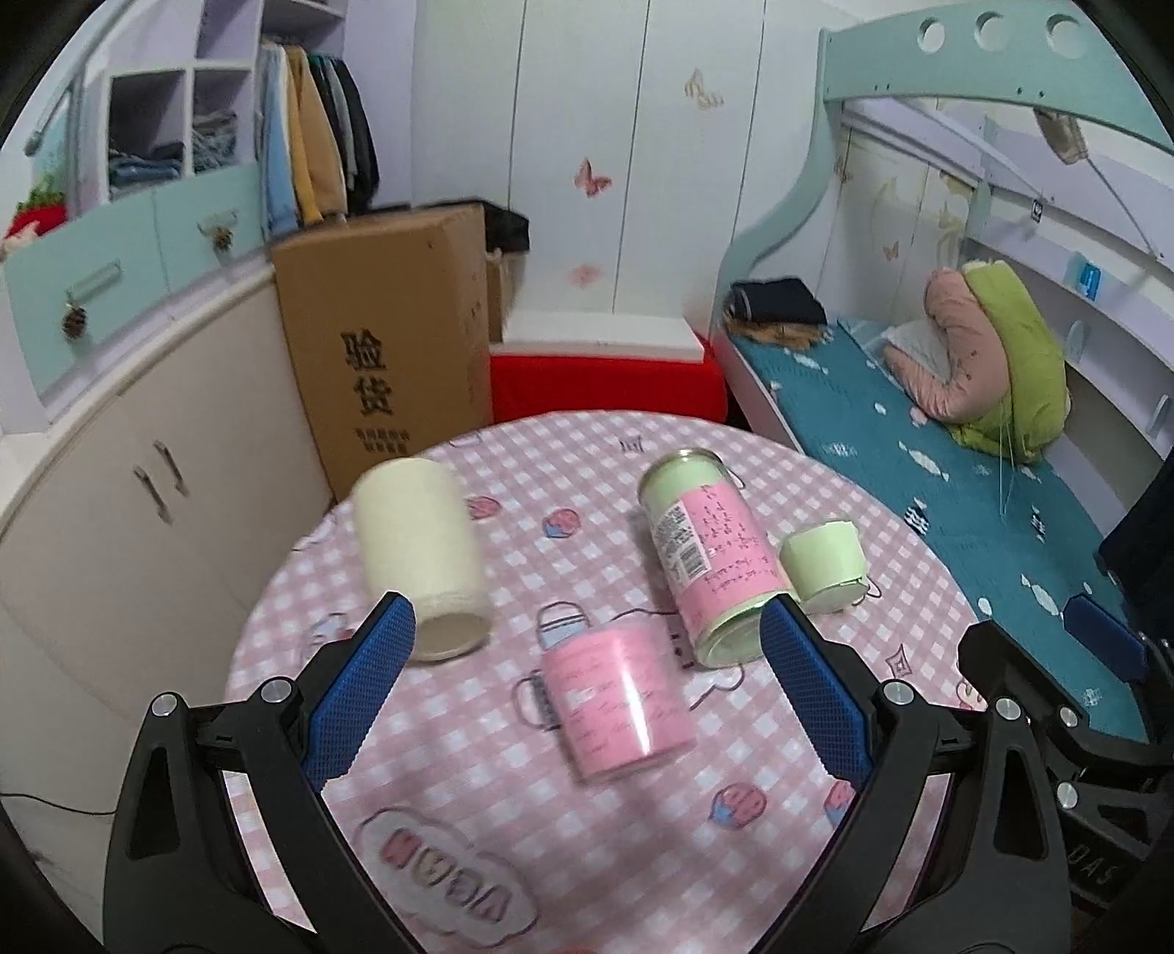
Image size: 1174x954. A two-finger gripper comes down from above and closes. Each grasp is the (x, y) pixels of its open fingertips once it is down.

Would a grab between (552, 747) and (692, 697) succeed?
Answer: Yes

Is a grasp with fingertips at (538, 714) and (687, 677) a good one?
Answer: Yes

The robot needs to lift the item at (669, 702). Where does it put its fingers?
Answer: [[536, 725], [694, 687]]

